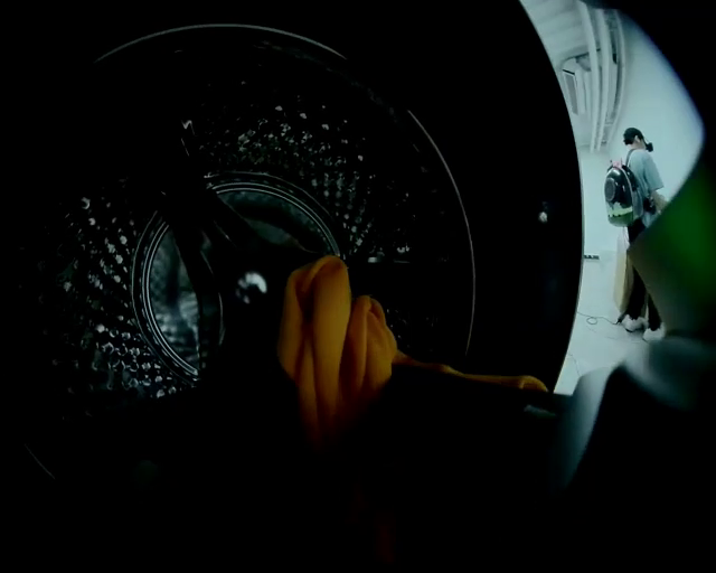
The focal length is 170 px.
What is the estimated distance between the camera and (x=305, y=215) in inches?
16.02

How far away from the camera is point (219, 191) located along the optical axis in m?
0.276

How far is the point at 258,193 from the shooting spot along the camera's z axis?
1.092ft

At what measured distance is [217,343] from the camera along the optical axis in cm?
30.3

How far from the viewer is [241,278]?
34.8cm

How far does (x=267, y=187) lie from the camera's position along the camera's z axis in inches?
13.16

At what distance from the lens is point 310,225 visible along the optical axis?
0.419 meters

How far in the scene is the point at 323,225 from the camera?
430 millimetres

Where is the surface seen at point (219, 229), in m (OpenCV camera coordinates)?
(-0.281, -0.114, 0.293)

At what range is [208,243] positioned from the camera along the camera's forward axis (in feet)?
0.919
